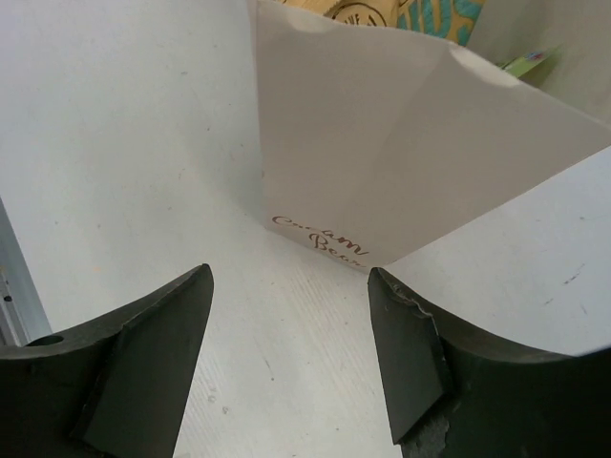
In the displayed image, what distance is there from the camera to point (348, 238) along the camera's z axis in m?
0.28

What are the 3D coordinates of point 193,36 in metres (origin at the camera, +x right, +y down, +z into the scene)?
(-0.120, -0.210, 0.394)

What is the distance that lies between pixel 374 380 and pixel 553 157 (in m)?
0.27

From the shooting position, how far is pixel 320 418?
0.33m

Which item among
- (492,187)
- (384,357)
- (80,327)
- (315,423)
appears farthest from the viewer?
(315,423)

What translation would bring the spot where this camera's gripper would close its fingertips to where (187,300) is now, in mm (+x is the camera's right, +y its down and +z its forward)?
(-31, 4, -31)

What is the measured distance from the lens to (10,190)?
0.34 meters

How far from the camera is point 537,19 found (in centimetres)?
24.9

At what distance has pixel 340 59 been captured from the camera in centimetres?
11.5

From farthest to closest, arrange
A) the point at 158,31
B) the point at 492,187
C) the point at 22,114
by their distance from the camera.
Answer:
the point at 158,31, the point at 22,114, the point at 492,187

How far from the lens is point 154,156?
1.193 feet

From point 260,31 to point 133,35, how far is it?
35.5cm

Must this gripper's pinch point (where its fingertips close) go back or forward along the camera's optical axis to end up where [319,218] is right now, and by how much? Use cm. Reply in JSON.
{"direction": "forward", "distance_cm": 11.9}

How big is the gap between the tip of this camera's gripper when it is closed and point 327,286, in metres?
0.21

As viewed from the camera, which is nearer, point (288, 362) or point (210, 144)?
point (288, 362)

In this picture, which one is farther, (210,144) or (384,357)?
(210,144)

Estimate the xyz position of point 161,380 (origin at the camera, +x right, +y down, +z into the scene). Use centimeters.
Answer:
(-3.8, 3.9, 9.8)

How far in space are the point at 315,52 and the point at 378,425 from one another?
0.32 metres

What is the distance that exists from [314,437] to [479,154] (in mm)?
289

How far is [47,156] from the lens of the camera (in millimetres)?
353

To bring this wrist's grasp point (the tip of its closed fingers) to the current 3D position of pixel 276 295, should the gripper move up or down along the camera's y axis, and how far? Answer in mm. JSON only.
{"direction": "down", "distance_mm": 40}

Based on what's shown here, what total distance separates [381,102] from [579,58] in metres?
0.14

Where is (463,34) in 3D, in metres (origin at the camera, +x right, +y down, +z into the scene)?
(0.100, -0.127, 0.235)

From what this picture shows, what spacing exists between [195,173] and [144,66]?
5.06 inches

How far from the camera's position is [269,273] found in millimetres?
353

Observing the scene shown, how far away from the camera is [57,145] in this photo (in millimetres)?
356

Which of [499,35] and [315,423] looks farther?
[315,423]
